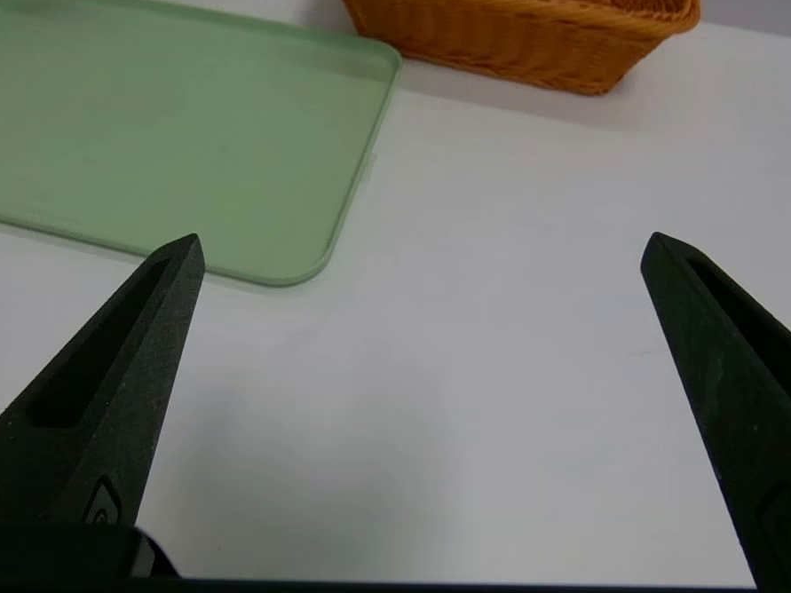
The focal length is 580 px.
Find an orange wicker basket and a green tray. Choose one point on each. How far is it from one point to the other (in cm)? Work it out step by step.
Orange wicker basket: pixel (562, 39), depth ≈ 43.3 cm
Green tray: pixel (120, 121), depth ≈ 43.4 cm
Difference in the image plane ≈ 34.0 cm
Depth difference = 43.4 - 43.3 = 0.1 cm
Distance = √(difference in the image plane² + depth difference²) = √(34.0² + 0.1²) = 34.0 cm
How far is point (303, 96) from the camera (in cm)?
46.1
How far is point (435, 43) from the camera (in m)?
0.48
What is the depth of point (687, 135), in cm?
46.2
